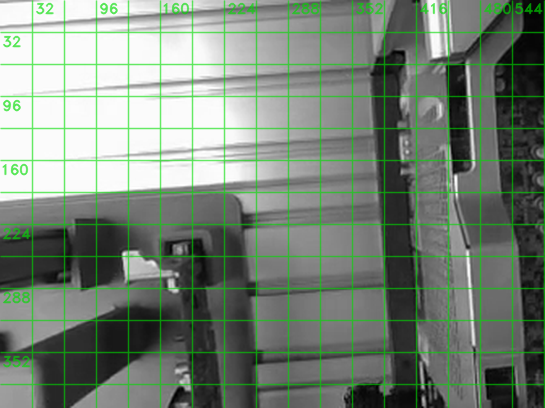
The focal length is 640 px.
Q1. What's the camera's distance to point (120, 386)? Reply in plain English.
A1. Somewhere near 0.374 m.

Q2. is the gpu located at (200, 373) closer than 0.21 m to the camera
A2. No.

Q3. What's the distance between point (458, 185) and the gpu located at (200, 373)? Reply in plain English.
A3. About 0.158 m apart.

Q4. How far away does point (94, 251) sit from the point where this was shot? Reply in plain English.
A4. It's about 0.355 m away.

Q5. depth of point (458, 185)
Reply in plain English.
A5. Maybe 0.212 m.

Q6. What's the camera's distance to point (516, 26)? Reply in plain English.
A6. Estimated at 0.209 m.

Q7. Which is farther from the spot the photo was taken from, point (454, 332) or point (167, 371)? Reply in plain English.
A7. Point (167, 371) sits farther back.

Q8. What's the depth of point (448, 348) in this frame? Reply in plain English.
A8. Close to 0.242 m.

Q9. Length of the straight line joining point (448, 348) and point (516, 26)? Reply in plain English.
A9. Around 0.122 m, point to point.

